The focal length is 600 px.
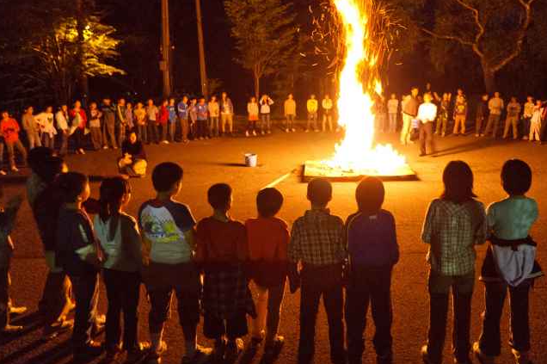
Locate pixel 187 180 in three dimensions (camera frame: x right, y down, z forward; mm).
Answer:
(-1997, -51, 14531)

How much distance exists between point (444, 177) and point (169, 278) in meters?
2.47

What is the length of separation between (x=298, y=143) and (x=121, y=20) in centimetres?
1674

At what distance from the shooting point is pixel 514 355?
206 inches

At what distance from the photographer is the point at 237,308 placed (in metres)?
5.17

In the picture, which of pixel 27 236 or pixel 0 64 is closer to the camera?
pixel 27 236

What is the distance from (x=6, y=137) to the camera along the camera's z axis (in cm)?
1623

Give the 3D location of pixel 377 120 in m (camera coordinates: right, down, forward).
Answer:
(4.13, -2.41, 23.16)

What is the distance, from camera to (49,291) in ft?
20.0

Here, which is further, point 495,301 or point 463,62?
point 463,62

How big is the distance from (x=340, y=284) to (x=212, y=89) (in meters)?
28.2

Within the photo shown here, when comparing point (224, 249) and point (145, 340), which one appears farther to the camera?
point (145, 340)

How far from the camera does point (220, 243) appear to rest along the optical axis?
5071mm

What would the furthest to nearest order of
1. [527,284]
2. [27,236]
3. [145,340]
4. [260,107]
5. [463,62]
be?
[463,62] > [260,107] > [27,236] > [145,340] > [527,284]

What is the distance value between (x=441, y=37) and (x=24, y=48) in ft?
58.1

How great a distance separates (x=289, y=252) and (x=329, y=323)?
73 centimetres

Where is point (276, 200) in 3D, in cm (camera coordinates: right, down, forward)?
(3, 16, 520)

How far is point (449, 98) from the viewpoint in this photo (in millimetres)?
22389

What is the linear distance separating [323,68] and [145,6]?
10.3 meters

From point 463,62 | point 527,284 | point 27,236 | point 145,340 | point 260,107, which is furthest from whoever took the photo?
point 463,62

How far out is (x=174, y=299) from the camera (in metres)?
6.93

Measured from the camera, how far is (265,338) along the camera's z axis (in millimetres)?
5787

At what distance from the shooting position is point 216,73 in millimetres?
37348
